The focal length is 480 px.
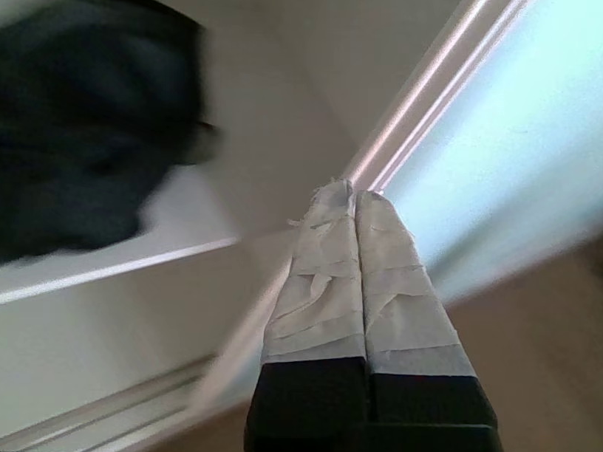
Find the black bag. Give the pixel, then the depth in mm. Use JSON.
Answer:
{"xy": [22, 139], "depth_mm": 477}

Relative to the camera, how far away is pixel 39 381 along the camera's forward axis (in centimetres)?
86.1

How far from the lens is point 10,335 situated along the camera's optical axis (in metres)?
0.891

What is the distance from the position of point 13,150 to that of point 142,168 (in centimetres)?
12.3

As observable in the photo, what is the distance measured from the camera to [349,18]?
2.547 feet

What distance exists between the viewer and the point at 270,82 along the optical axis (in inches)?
34.49

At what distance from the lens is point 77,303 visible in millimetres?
978

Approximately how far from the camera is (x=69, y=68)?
52.4 cm

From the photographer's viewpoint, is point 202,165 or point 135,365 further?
point 135,365

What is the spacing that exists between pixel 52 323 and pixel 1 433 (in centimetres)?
20.9

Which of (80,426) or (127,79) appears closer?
(127,79)

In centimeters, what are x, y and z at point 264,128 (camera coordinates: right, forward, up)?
(-6.0, 78.6, 16.1)

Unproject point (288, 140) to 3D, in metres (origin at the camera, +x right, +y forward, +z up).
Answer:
(-0.021, 0.784, 0.140)

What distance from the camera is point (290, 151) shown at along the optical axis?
76.9 cm

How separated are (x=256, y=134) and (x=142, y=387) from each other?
0.533 meters

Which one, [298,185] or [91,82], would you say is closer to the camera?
[91,82]

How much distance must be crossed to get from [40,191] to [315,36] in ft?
1.921

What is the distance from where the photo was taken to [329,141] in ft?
2.694
